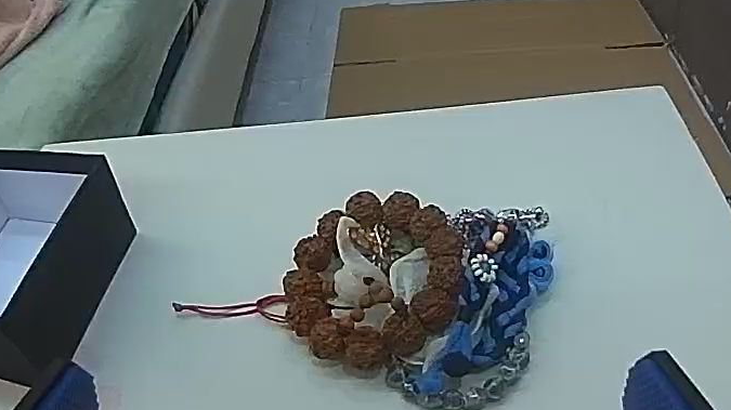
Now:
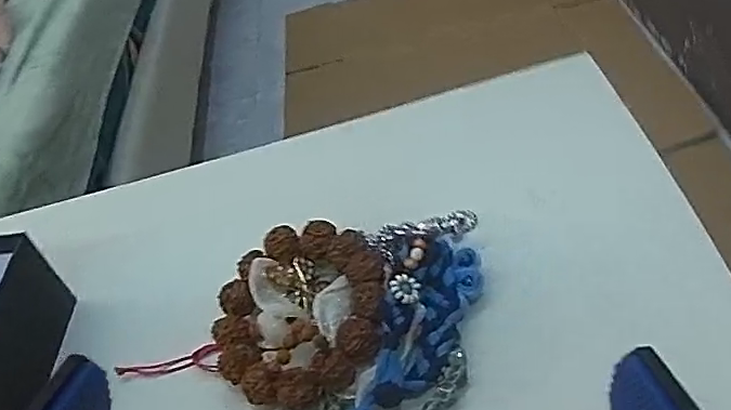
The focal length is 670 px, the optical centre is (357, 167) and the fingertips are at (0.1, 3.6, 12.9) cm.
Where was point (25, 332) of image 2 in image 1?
[85, 253]
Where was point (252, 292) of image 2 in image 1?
[338, 247]
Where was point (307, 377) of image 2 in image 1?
[379, 337]
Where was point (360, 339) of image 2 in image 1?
[436, 308]
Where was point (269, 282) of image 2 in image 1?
[351, 242]
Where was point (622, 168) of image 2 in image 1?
[684, 199]
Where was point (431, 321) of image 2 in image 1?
[503, 303]
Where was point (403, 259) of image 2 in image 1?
[485, 240]
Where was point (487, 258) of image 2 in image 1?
[558, 254]
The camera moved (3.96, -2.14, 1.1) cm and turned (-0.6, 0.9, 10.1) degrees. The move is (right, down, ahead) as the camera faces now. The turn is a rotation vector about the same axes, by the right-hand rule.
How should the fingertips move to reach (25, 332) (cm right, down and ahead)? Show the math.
Same point in image 1: (85, 253)
Lens distortion: too large to triangulate
Estimated depth ≈ 31.8 cm
Right of the camera ≈ -17.7 cm
Down from the camera ≈ 8.8 cm
From the fingertips = (right, down, depth) - fingertips = (-17.7, 8.8, 31.8) - (0.1, 3.6, 12.9) = (-17.8, 5.2, 18.9) cm
Between the fingers? no
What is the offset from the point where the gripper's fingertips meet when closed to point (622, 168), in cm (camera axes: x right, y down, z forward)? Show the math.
Same point in image 1: (684, 199)
Lens distortion: too large to triangulate
Estimated depth ≈ 33.7 cm
Right of the camera ≈ 14.1 cm
Down from the camera ≈ 0.0 cm
From the fingertips = (right, down, depth) - fingertips = (14.1, 0.0, 33.7) - (0.1, 3.6, 12.9) = (14.0, -3.6, 20.8) cm
Between the fingers? no
